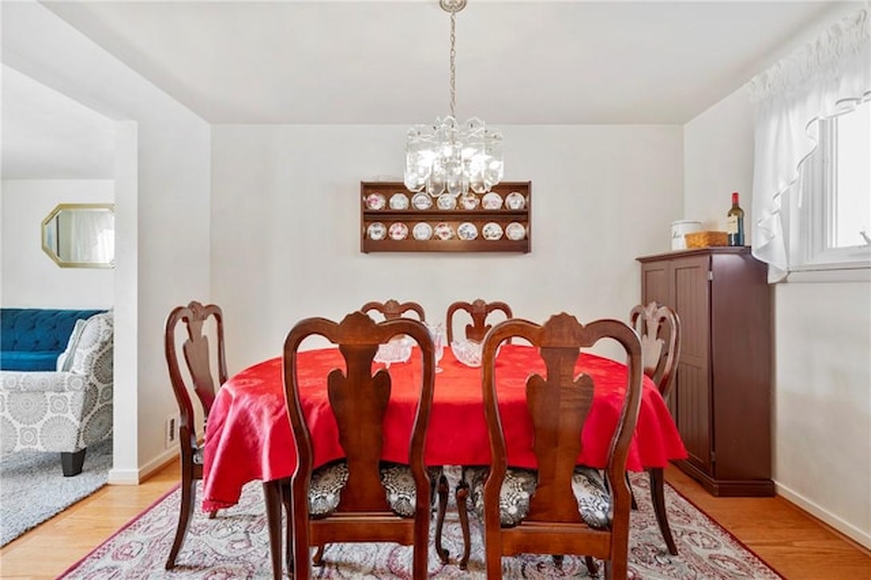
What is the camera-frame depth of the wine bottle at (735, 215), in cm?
261.1
